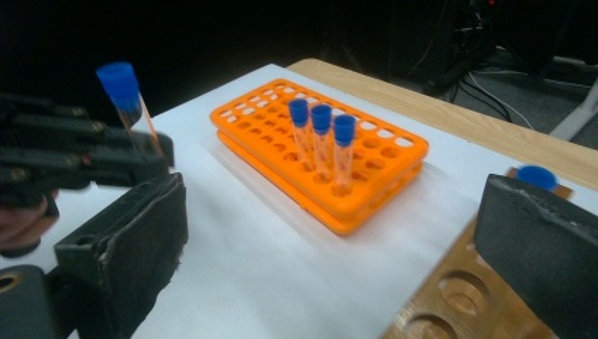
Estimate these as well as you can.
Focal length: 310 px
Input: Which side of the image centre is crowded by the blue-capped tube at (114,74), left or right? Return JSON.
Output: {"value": "left"}
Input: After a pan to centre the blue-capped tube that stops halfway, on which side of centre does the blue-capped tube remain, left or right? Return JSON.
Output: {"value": "left"}
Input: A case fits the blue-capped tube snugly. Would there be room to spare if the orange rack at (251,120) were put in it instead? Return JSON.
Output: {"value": "no"}
